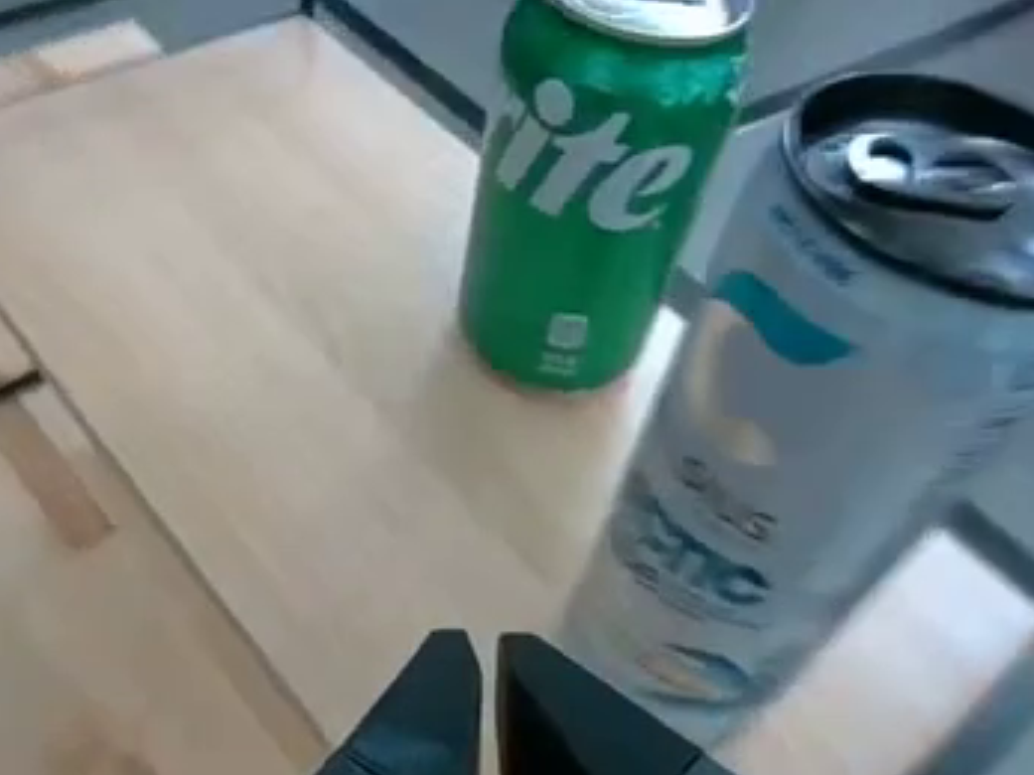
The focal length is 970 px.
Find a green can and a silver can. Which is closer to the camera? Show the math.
Green can: at (621, 58), depth ≈ 22.7 cm
Silver can: at (934, 245), depth ≈ 13.0 cm
Compare the depths: 13.0 < 22.7
Closer to the camera: silver can
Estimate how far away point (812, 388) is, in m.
0.141
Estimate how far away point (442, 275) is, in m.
0.349
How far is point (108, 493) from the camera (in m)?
0.457
